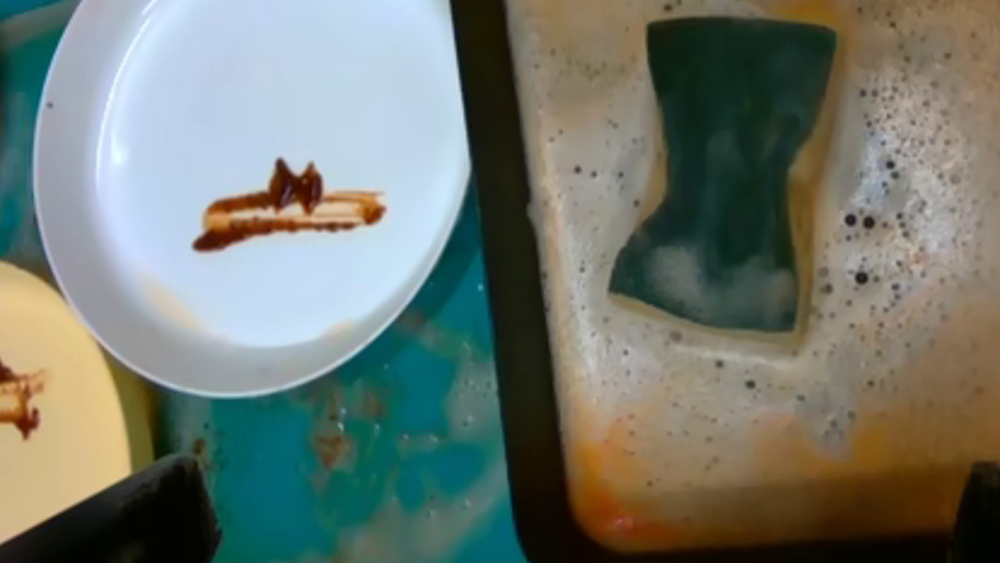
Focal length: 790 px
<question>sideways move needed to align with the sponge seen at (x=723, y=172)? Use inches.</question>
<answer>right: 1.6 inches</answer>
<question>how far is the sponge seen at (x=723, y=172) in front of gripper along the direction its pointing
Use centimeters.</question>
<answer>13.3 centimeters</answer>
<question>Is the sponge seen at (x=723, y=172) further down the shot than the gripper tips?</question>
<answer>no</answer>
